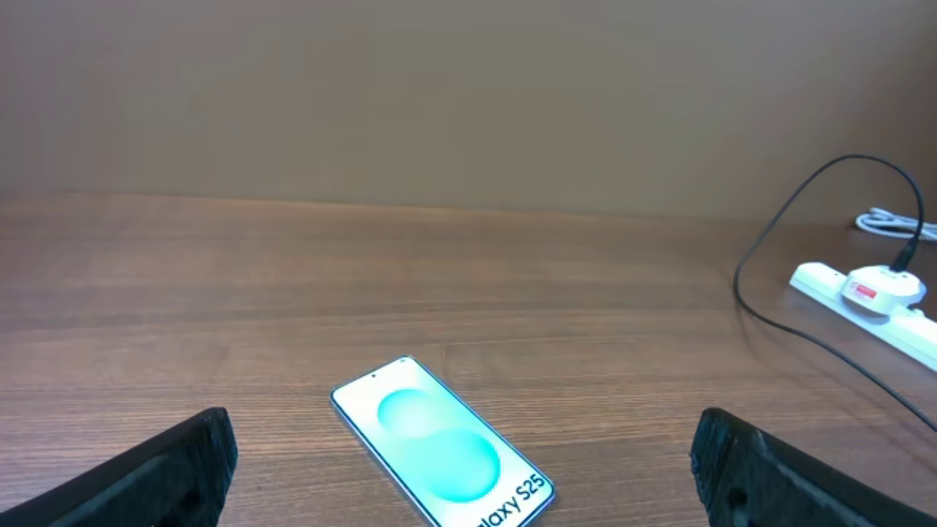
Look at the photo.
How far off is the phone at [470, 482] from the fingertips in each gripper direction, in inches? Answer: 0.0 inches to the right, 6.2 inches down and 4.6 inches forward, relative to the hand.
